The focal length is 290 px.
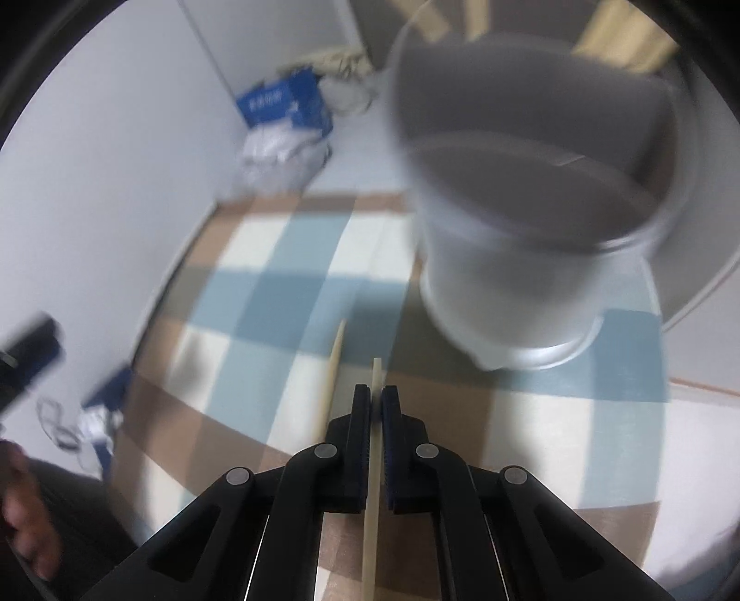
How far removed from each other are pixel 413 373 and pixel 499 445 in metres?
0.069

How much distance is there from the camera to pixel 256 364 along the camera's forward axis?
19.8cm

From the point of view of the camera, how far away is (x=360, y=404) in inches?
4.21

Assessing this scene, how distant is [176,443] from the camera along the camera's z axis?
180 millimetres

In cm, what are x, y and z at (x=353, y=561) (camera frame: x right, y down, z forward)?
(-1.3, 14.3, 12.3)

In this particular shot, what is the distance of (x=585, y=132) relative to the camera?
0.072 metres

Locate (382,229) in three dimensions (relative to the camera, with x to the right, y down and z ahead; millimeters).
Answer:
(7, -76, 229)

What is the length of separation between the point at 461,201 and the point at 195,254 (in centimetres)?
31.2

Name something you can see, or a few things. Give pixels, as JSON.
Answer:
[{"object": "single pale chopstick", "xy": [373, 508]}, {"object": "holder", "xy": [532, 208]}]

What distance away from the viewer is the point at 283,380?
0.615 ft

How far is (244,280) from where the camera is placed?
23.9 centimetres

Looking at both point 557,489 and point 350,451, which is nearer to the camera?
point 350,451

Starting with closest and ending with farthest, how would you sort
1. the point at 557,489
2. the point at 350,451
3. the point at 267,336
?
the point at 350,451 < the point at 557,489 < the point at 267,336

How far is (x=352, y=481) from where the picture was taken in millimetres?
70

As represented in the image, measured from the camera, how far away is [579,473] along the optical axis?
0.383 feet

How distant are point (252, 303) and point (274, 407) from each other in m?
0.093

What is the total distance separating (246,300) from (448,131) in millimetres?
203

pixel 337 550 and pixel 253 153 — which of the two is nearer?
pixel 337 550
